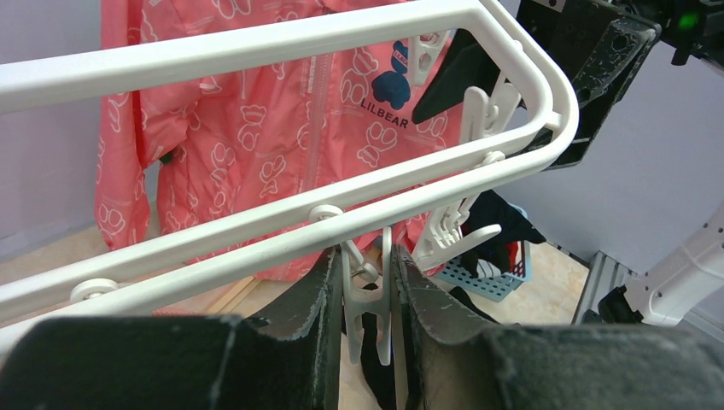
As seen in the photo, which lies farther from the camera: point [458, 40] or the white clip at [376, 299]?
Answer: Point [458, 40], by depth.
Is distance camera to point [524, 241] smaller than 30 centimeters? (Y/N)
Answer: N
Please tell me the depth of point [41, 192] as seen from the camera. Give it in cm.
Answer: 53.6 centimeters from the camera.
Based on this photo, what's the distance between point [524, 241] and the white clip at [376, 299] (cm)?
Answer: The distance is about 62.6 centimeters.
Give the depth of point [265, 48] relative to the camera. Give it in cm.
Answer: Estimated at 15.3 centimeters.
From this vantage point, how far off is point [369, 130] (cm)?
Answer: The depth is 45.5 centimeters.
